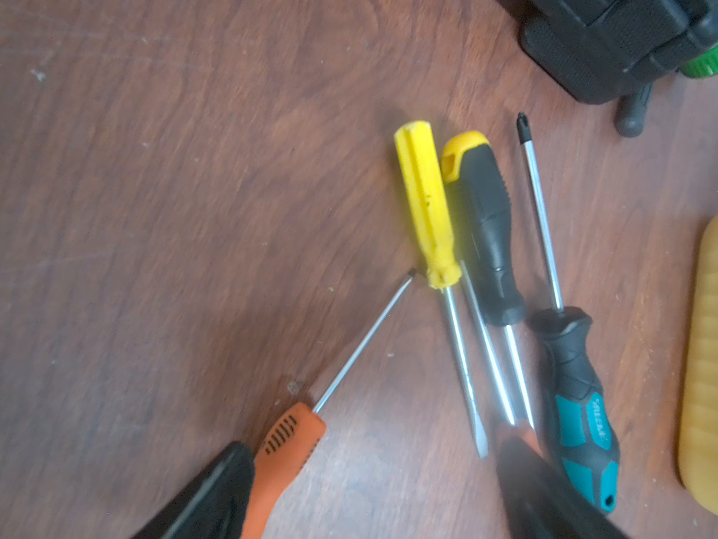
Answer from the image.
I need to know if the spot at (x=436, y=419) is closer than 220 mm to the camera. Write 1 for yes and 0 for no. 1
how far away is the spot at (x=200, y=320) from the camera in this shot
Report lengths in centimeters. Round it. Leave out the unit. 12
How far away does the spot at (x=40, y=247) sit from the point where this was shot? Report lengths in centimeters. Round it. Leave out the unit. 10
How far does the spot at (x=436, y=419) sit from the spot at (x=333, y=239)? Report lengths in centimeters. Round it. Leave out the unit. 10
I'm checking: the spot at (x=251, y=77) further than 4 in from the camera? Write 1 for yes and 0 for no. 1
